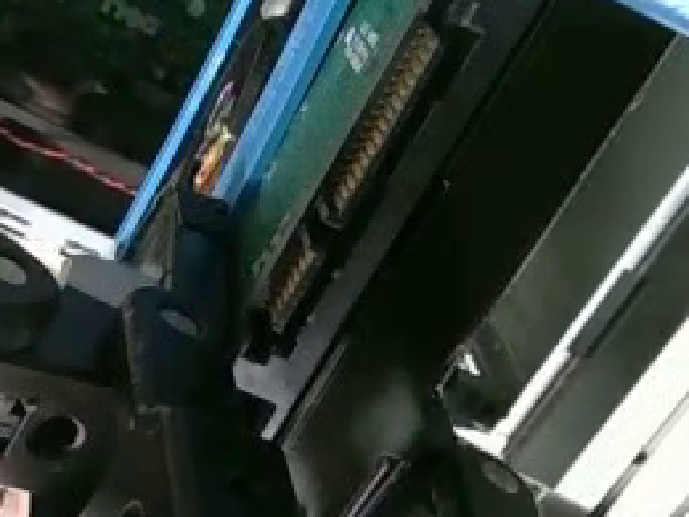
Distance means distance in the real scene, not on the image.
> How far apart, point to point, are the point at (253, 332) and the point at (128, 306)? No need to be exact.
2 centimeters.
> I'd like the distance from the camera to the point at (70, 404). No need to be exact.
11 centimeters.
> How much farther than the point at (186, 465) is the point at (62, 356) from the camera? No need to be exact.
2 centimeters.
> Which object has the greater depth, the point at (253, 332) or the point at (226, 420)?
The point at (253, 332).
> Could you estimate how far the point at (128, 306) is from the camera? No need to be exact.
12 centimeters.
